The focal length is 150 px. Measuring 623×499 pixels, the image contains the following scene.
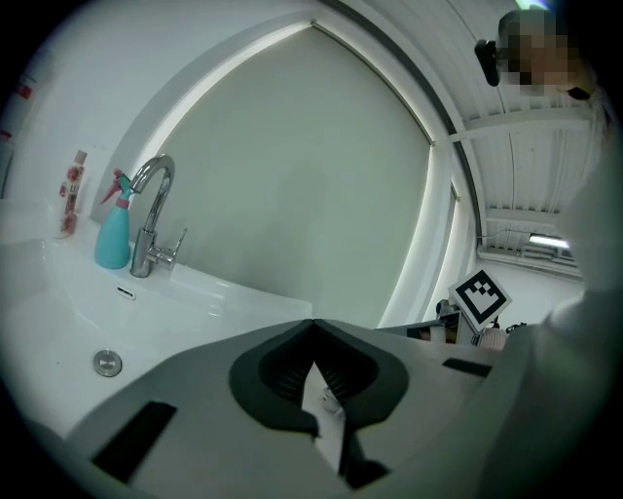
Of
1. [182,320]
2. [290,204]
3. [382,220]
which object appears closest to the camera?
[182,320]

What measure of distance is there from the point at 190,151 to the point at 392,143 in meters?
1.136

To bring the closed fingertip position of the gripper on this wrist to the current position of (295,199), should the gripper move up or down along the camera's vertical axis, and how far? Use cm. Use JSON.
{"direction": "up", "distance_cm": 25.4}

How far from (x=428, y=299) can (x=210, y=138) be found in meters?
1.697

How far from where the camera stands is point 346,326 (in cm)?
9.4

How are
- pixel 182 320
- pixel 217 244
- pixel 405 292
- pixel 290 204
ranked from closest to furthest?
pixel 182 320 < pixel 217 244 < pixel 290 204 < pixel 405 292

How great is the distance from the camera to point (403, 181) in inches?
34.69

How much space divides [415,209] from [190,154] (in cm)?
137.4

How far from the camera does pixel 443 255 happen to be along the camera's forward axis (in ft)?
3.813

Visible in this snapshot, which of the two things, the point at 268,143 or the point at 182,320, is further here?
the point at 268,143

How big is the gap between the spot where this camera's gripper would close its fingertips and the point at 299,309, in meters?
0.409

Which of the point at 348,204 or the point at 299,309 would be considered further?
the point at 348,204

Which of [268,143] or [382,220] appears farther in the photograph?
[382,220]

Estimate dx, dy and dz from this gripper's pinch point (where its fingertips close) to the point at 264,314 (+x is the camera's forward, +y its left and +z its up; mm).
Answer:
(290, 146, -137)

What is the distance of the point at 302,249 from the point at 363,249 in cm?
35.7

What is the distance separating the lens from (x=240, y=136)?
0.438 metres

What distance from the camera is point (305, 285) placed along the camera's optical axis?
2.083ft

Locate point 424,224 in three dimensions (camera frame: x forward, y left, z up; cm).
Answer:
(99.3, -90.5, 19.9)

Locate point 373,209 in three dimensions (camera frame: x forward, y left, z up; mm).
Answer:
(766, -345, 226)

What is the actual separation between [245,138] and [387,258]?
97.9 cm

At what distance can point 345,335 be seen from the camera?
8.0 centimetres

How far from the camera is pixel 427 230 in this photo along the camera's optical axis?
3.167 feet

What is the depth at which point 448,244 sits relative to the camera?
1.234 meters

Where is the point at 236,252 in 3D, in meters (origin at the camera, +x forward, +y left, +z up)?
(0.492, 0.268, -0.012)

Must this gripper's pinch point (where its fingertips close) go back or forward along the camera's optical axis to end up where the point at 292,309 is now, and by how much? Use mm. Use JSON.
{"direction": "forward", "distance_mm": 363}

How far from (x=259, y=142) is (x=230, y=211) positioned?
11.24 inches

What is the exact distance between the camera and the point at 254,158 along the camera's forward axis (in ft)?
1.556
